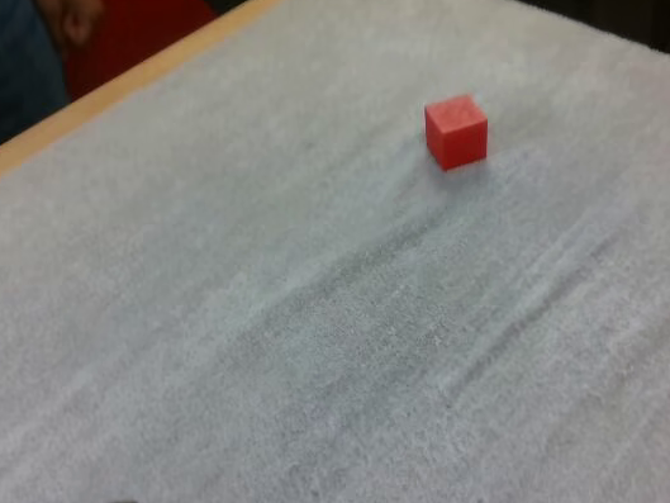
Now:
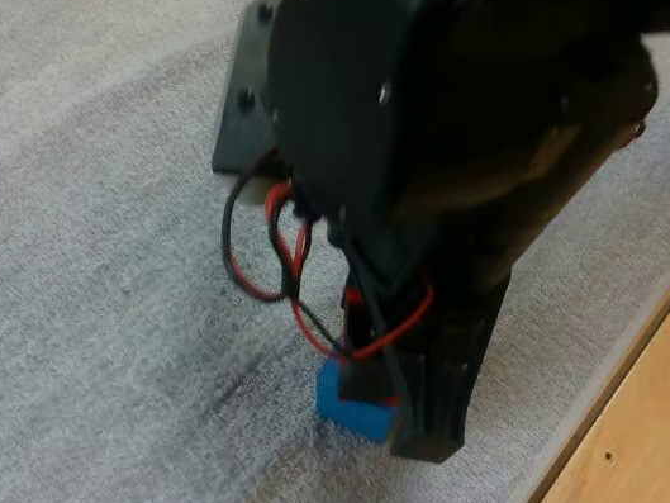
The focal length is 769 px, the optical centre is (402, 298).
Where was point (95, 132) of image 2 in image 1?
[281, 334]
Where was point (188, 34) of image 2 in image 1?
[358, 234]
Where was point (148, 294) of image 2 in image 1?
[335, 494]
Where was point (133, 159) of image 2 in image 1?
[315, 357]
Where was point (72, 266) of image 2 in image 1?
[265, 469]
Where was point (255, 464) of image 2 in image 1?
out of view
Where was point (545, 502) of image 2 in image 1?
out of view
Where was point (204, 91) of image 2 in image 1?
[375, 287]
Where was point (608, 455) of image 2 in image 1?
out of view
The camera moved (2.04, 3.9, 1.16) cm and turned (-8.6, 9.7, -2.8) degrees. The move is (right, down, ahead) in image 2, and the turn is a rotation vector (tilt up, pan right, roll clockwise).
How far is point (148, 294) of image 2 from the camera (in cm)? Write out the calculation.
Same point in image 1: (335, 494)
Lens distortion: small
With the camera's turn undone = (335, 494) rotated by (8.6, -9.7, 2.8) degrees = (197, 372)
Shift in y = 372 - 294 = 78 px
Pixels from centre = 372 - 298 = 74 px
Depth = (focal length * move down - pixels from centre * move ahead) / shift = (769 * 3.9 - 74 * 1.16) / 78 = (2999.1 - 85.84) / 78 = 2913.26 / 78 = 37.3 cm
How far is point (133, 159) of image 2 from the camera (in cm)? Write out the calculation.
Same point in image 1: (315, 357)
Lens distortion: small
With the camera's turn undone = (315, 357) rotated by (8.6, -9.7, 2.8) degrees = (179, 233)
Shift in y = 233 - 159 = 74 px
Pixels from centre = 233 - 298 = -65 px
Depth = (focal length * move down - pixels from centre * move ahead) / shift = (769 * 3.9 - (-65) * 1.16) / 74 = (2999.1 - (-75.4)) / 74 = 3074.5 / 74 = 41.5 cm
